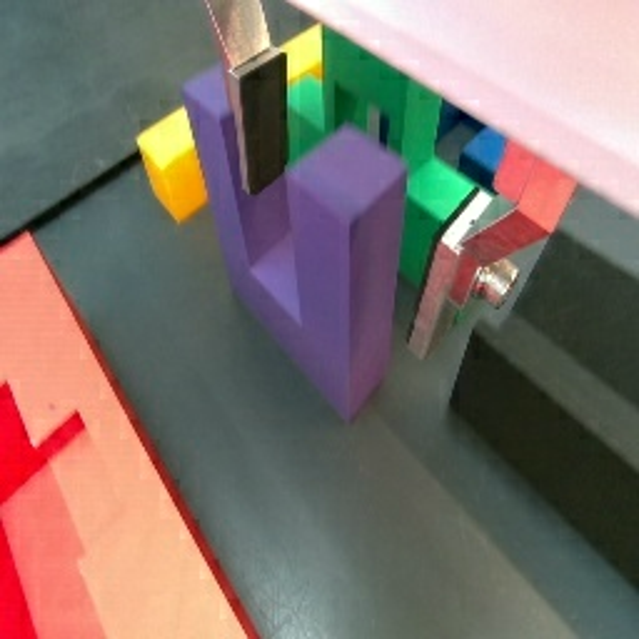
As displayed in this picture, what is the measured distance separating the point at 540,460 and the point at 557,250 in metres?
0.086

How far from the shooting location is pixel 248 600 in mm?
163

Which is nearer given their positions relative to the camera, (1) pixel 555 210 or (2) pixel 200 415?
(1) pixel 555 210

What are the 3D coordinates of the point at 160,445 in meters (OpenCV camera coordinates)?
(-0.077, 0.047, 0.198)

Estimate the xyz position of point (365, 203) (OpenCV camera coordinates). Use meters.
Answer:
(0.017, -0.028, 0.124)

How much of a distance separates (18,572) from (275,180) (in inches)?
6.78

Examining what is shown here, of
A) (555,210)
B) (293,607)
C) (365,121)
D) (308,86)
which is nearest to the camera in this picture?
(555,210)

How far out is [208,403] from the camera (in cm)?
20.9

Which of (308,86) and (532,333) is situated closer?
(532,333)

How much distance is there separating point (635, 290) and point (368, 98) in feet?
0.480

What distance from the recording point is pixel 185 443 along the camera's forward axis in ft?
0.650

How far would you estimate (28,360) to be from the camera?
160mm

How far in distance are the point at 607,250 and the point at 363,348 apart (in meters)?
0.183

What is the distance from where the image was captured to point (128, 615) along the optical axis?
0.114 m

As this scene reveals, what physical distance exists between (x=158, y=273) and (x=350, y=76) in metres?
0.151

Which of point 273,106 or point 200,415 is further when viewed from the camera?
point 200,415

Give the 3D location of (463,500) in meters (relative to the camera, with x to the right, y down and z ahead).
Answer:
(0.069, 0.061, 0.176)

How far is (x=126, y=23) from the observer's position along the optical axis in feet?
1.005

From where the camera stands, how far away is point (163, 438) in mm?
200

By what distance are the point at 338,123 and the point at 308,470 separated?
0.494 ft

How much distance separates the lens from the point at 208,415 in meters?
0.205

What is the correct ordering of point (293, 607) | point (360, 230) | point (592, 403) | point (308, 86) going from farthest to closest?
point (308, 86) > point (592, 403) > point (293, 607) > point (360, 230)

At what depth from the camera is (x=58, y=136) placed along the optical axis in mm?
286
